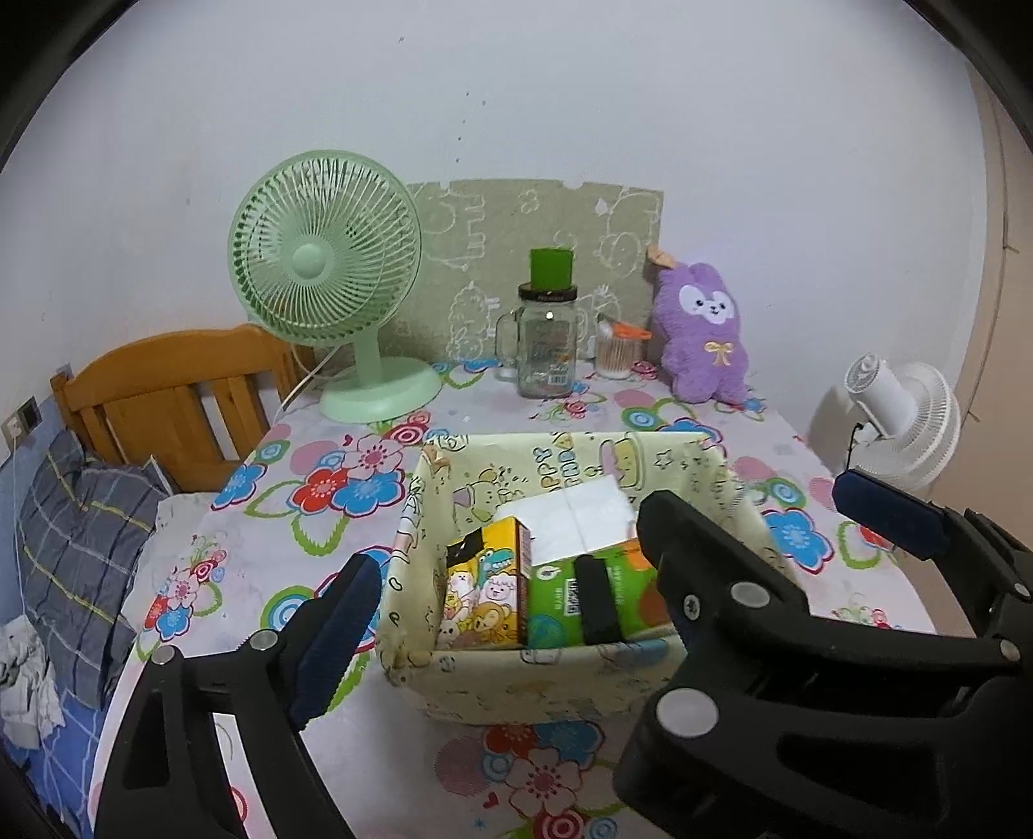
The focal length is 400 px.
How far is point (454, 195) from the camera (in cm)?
47.3
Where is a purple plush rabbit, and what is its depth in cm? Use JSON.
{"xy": [701, 336], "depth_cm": 47.9}
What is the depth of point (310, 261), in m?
0.304
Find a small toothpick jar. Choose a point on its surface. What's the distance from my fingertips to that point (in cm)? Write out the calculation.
Where the fingertips would meet: pixel (520, 554), depth ≈ 13.1 cm
Small toothpick jar: pixel (617, 349), depth ≈ 53.3 cm
Ahead = object depth - fingertip depth = 53.3 - 13.1 = 40.2 cm
Right of the fingertips ≈ 13.5 cm
Down from the fingertips ≈ -17.7 cm
Total distance = √(ahead² + right² + down²) = √(40.2² + 13.5² + (-17.7)²) = 46.0 cm
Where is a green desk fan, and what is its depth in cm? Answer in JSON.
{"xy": [323, 278], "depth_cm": 32.1}
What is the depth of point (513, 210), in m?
0.492
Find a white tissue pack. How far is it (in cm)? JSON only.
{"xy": [575, 517], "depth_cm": 23.8}
